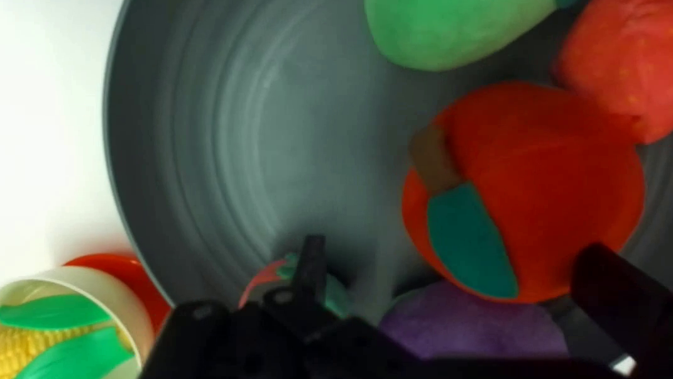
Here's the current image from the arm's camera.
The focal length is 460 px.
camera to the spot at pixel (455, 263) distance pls ~15.0 cm
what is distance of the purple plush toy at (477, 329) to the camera ~17.9 cm
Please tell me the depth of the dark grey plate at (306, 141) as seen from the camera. ~21.1 cm
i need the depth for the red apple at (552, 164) ~13.2 cm
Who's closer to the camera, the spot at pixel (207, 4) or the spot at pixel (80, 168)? the spot at pixel (207, 4)
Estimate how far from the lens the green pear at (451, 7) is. ~13.2 cm
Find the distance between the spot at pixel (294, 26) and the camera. ~19.3 cm
